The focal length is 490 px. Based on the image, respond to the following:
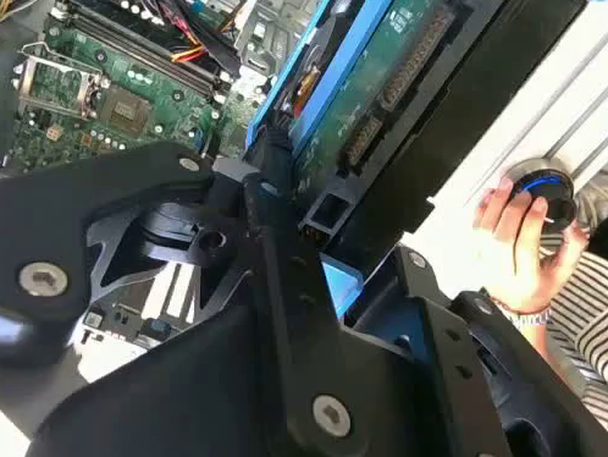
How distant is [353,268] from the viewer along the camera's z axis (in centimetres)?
12.6

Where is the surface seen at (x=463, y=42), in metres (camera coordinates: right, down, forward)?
(0.033, -0.038, 0.098)

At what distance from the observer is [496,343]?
4.29 inches

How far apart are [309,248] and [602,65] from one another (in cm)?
47.4

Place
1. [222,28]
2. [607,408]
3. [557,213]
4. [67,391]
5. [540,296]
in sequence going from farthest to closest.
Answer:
[607,408] → [540,296] → [557,213] → [222,28] → [67,391]

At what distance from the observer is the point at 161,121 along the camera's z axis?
0.454m

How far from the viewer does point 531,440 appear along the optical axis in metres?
0.096

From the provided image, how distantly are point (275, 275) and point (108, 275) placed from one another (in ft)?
0.118

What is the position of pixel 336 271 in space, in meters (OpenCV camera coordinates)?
(0.008, 0.011, 0.121)

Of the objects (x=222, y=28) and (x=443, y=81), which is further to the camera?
(x=222, y=28)

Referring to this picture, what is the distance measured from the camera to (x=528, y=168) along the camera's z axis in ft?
1.627

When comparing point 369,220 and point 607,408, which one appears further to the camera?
point 607,408

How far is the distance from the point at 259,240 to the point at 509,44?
6.4cm

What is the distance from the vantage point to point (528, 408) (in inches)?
3.87

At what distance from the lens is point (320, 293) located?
8.5cm

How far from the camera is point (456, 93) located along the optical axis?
0.103m

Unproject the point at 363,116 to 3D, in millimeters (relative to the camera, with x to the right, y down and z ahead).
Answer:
(13, -25, 110)

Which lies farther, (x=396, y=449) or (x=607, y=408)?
(x=607, y=408)

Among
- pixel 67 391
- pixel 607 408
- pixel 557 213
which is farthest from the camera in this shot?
pixel 607 408

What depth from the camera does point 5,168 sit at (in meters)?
0.478

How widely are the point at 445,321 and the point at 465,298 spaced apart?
1.07 inches

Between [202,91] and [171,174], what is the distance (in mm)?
354

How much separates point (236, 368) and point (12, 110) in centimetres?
47.3
